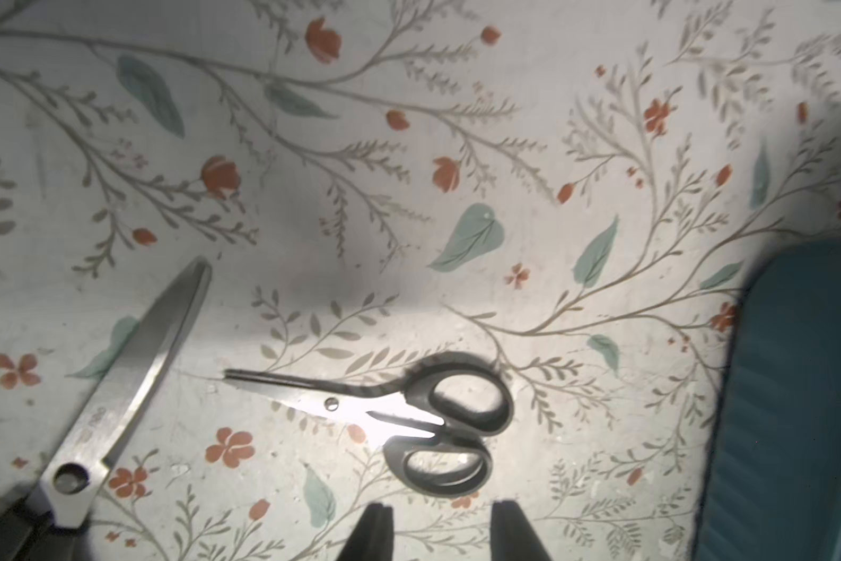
### In this image, how far are the gripper's fingertips from the small black-handled steel scissors at (x=396, y=419)? No need to be exact.
59 mm

### Given the gripper's current pointing direction, how far ahead of the fingertips is the shallow teal plastic storage box at (x=810, y=413)? No need to be exact.
56 mm

### What side-to-side motion aligns the claw with the shallow teal plastic storage box at (x=810, y=413)? No need to be exact.
right 160 mm

